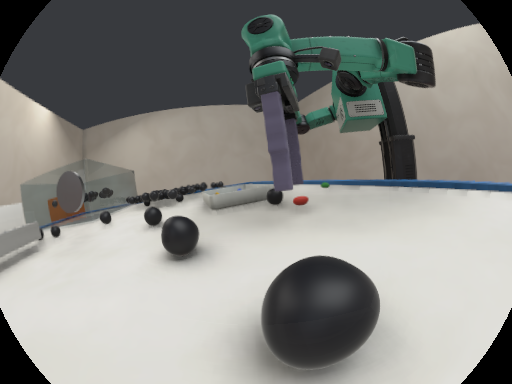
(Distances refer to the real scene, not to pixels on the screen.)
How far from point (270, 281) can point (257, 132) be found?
2.488 m

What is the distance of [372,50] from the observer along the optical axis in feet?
0.523

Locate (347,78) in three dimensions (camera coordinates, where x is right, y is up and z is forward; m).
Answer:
(0.269, 0.333, 0.368)

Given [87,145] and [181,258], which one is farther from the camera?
[87,145]

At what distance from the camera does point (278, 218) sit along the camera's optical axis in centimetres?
19.1

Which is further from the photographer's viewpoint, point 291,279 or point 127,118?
point 127,118

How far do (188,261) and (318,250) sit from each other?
0.090 meters

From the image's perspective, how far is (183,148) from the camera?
6.577 ft

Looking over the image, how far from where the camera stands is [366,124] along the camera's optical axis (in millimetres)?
526

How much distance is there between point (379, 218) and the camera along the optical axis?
0.416ft

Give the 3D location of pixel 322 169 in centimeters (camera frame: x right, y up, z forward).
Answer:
(92.8, 31.4, 222.5)

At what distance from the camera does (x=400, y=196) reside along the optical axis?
17.8 centimetres

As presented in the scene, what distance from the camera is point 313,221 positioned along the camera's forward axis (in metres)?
0.160

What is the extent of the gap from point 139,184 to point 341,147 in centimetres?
256.5

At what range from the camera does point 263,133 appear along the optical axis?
2.425 metres

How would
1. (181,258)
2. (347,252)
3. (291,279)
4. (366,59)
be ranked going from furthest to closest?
(366,59)
(181,258)
(347,252)
(291,279)

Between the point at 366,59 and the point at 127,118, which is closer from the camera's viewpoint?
the point at 366,59

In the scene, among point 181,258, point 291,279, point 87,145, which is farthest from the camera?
point 87,145

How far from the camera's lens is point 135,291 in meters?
0.068

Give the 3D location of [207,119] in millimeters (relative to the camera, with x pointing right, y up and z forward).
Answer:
(-661, 988, 2099)

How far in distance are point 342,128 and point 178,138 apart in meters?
1.978

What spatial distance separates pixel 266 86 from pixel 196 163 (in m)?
2.105

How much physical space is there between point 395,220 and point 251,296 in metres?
0.134
